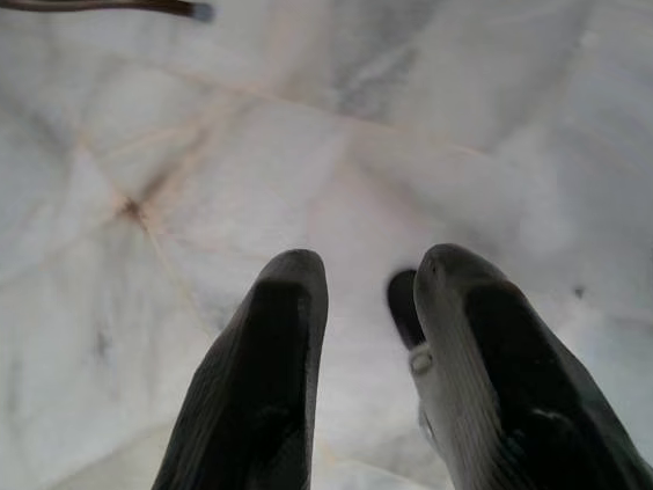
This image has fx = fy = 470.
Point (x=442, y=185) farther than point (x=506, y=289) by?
56.9 centimetres
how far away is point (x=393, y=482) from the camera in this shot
64.7 centimetres
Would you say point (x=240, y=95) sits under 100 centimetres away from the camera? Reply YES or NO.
YES
